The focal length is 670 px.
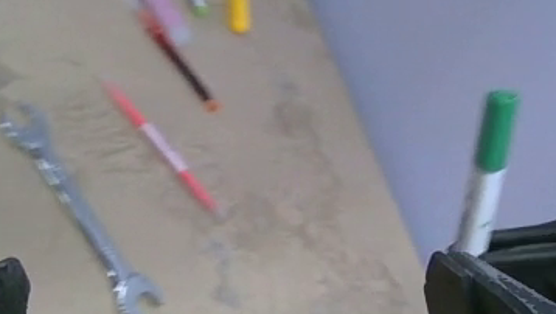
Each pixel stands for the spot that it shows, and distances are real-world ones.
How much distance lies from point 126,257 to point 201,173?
0.406 ft

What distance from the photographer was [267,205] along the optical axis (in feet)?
2.038

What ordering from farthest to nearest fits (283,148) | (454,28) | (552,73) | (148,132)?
(454,28)
(552,73)
(283,148)
(148,132)

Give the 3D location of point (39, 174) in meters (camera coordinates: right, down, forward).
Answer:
(-0.159, 0.012, 0.442)

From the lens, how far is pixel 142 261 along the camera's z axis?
18.77 inches

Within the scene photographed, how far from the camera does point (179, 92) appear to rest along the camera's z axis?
596 mm

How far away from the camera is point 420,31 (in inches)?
34.15

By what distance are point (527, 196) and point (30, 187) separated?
0.580 metres

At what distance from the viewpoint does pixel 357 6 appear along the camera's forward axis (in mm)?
919

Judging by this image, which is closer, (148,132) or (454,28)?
(148,132)

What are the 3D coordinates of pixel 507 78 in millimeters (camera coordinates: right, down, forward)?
(274, -94, 801)

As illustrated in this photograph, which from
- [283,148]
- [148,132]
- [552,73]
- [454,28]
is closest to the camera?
[148,132]

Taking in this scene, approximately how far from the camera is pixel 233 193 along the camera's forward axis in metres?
0.592

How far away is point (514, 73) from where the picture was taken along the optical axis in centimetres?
79.6

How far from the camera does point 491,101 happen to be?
0.822 feet

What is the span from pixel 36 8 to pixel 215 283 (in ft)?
0.828

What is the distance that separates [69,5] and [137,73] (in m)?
0.077

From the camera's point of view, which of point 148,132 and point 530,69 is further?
point 530,69

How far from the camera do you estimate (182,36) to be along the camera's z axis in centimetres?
62.0

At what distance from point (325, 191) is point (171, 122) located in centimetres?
21.0

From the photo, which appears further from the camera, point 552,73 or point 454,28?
point 454,28

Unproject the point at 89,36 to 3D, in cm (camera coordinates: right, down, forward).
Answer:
(-15.3, -9.7, 53.7)

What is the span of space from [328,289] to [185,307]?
0.188 m
